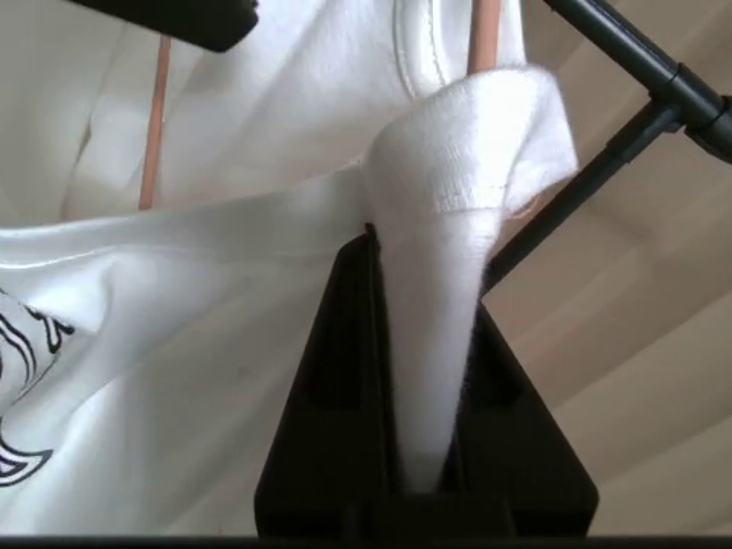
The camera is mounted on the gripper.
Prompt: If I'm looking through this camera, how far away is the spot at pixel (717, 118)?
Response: Around 0.353 m

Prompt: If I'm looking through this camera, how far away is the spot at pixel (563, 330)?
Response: Around 0.782 m

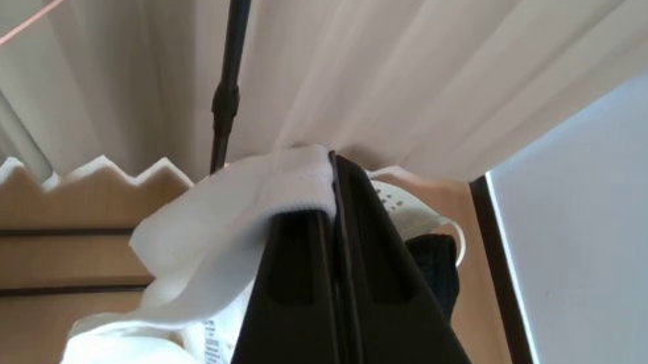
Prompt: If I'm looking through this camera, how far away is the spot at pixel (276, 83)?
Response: Around 0.983 m

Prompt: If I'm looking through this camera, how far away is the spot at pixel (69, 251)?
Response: Around 1.229 m

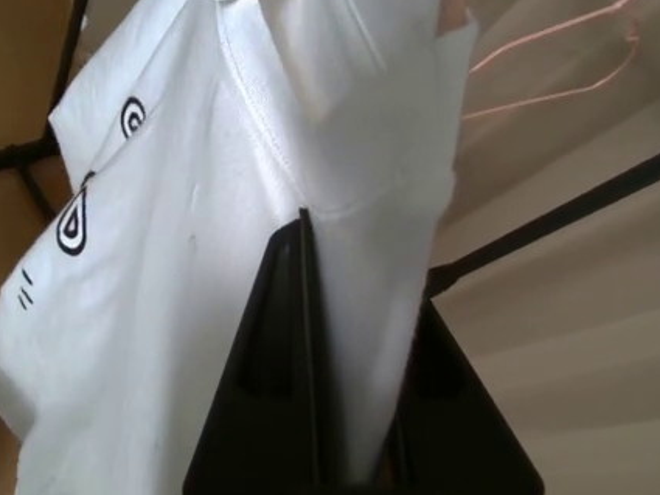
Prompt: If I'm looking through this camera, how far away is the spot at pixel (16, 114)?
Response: Around 1.206 m

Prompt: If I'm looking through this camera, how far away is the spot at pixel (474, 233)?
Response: Around 0.888 m

